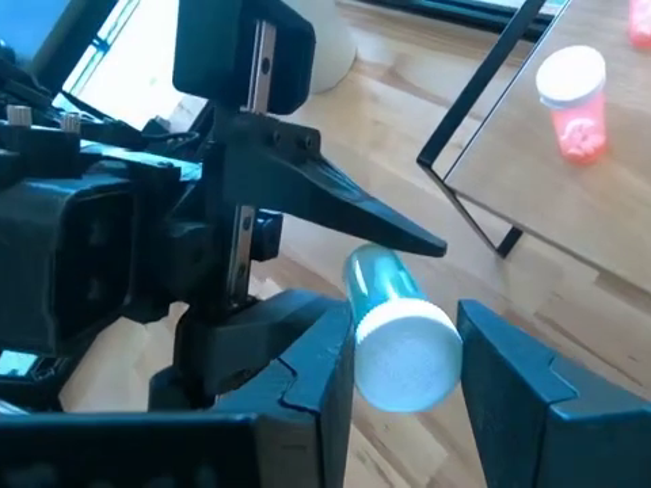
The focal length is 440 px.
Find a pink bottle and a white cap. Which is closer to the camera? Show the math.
Pink bottle: at (571, 72), depth ~ 18.5 cm
White cap: at (408, 340), depth ~ 9.4 cm
Compare the depths: 9.4 < 18.5
Closer to the camera: white cap
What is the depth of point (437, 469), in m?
0.361
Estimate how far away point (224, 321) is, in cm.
17.4
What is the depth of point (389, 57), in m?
0.544
